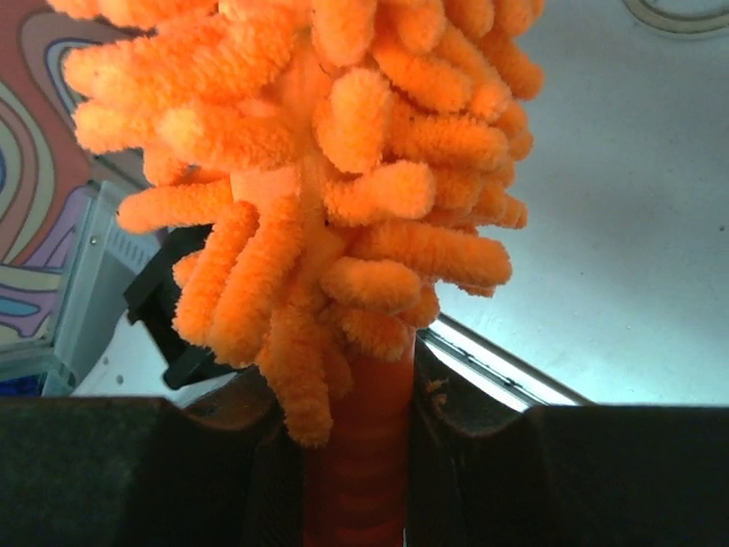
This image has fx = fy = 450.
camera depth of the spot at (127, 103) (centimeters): 6.5
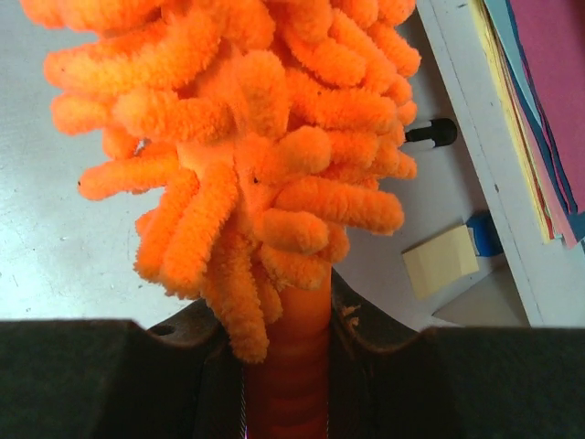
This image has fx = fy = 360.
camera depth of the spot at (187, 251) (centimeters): 6.6
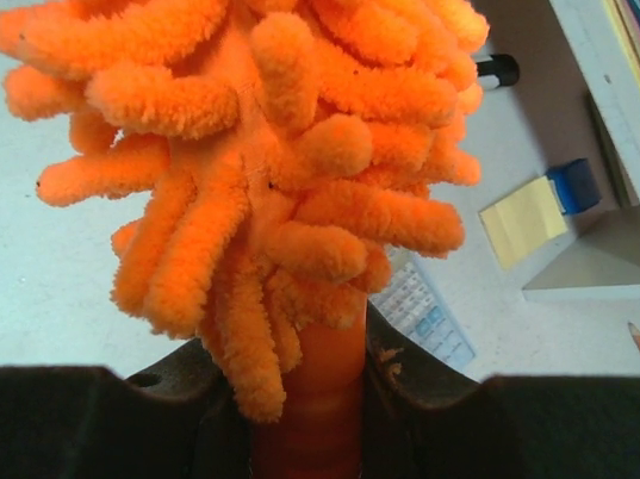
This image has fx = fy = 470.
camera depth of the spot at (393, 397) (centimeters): 6.8
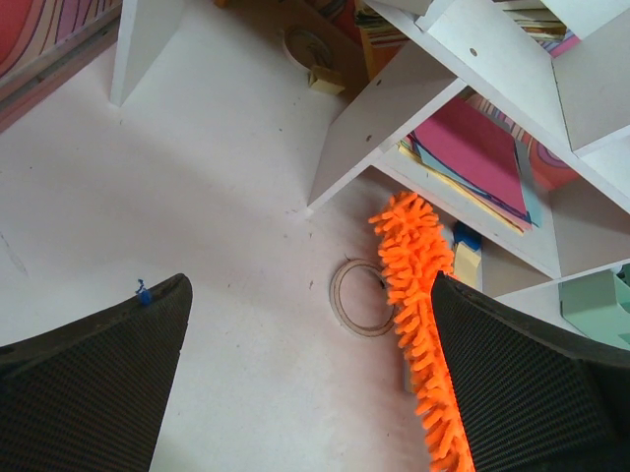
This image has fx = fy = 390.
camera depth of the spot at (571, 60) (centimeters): 38.9
